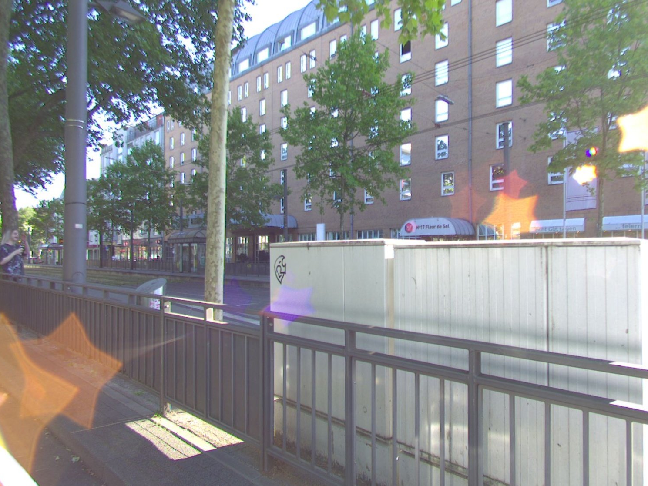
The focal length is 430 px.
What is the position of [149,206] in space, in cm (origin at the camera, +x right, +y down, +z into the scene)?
(-1575, -316, 4020)

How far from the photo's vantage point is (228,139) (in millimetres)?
4449

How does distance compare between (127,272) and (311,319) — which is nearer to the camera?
(311,319)

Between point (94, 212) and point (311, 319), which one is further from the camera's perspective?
point (94, 212)

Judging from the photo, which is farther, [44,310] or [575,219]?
[575,219]

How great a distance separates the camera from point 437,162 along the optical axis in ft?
107

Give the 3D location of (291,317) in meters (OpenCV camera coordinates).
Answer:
(-0.85, 1.91, 11.42)

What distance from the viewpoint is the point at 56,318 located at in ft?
20.1

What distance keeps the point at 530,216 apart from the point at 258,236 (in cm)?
3008

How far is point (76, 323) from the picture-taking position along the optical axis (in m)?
5.44

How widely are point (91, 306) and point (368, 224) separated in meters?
33.0

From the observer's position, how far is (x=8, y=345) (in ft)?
22.4

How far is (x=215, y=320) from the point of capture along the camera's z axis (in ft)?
31.9

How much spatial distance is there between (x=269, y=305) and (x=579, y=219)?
20.5 metres

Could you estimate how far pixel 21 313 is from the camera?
24.7 feet

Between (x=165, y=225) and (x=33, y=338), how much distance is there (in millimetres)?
36130

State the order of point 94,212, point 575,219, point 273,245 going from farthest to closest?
point 94,212 → point 575,219 → point 273,245

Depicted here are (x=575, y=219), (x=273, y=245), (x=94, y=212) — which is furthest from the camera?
(x=94, y=212)

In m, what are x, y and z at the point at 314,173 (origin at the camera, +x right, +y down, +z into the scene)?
(-0.42, -3.26, 21.07)

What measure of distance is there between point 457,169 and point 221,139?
2938cm

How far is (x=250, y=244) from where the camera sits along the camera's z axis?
50.1 m

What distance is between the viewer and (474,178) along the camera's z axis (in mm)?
30332

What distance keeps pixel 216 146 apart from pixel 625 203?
26.5 metres
